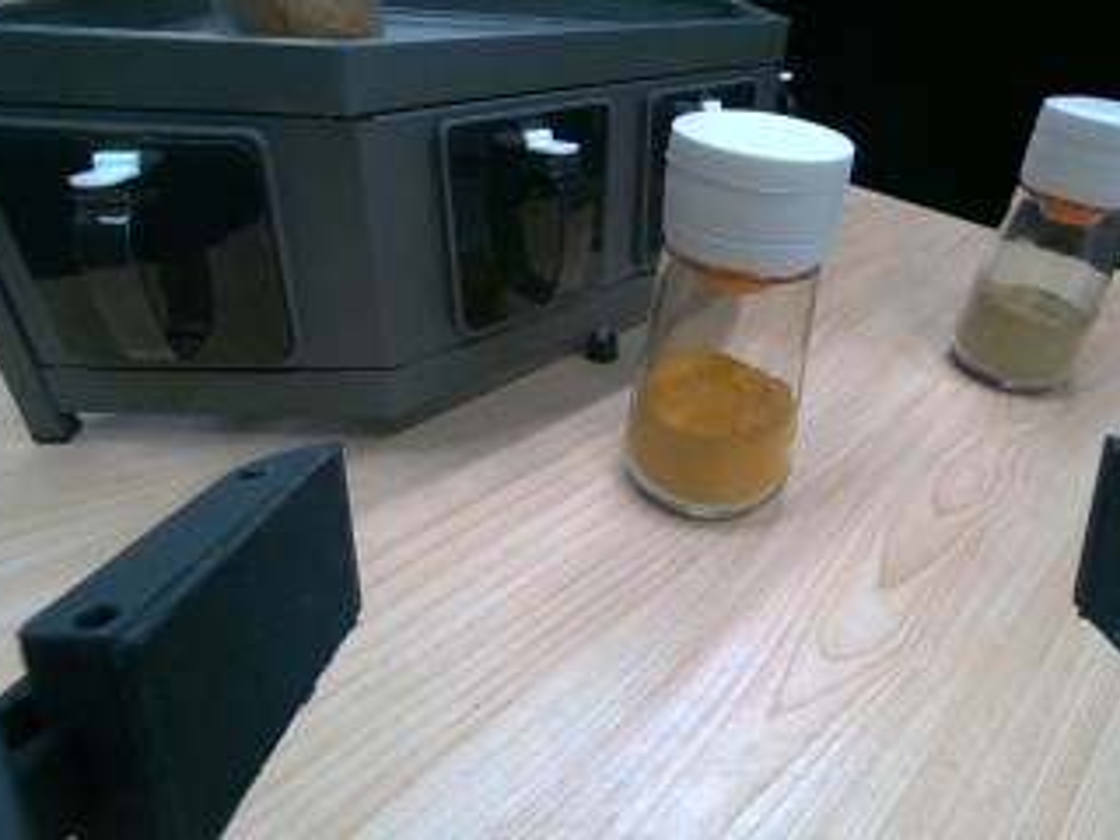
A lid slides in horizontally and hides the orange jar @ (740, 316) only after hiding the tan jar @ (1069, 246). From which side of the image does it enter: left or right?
right
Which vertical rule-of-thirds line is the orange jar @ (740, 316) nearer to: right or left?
right
